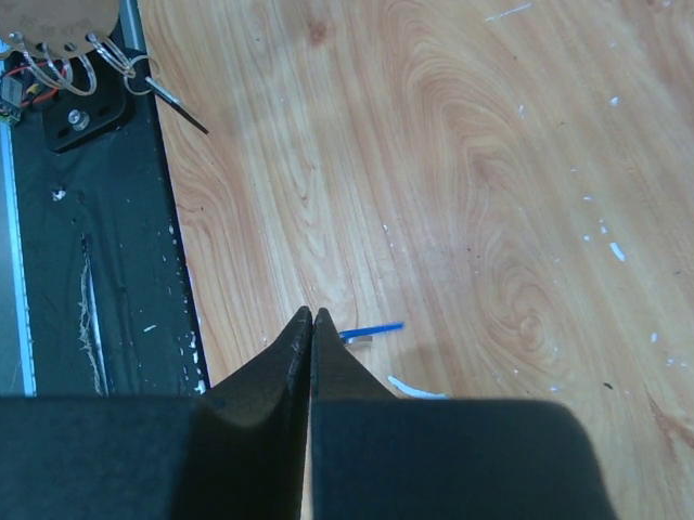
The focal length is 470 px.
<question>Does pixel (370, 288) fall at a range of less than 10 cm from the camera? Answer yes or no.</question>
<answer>no</answer>
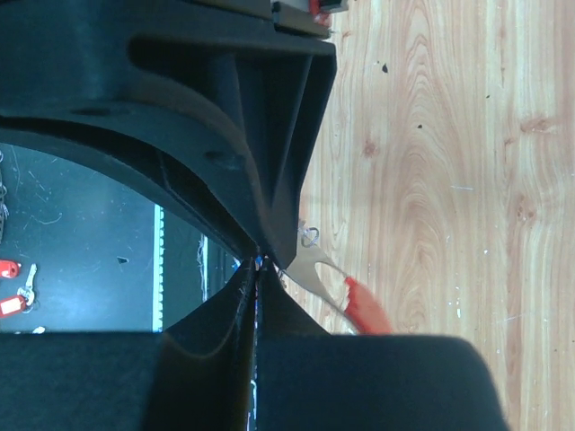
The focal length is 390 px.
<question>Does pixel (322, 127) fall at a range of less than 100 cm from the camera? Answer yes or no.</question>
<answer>yes</answer>
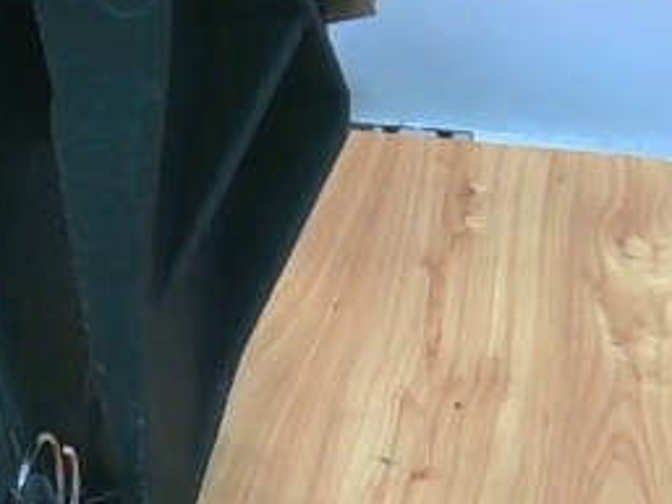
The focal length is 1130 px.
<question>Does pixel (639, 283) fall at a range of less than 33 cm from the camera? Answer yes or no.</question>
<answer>no</answer>
